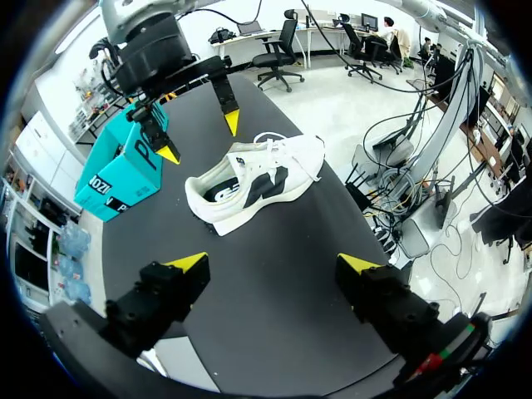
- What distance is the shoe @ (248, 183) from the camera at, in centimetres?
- around 27.1 cm
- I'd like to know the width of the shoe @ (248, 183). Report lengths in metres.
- around 0.127 m
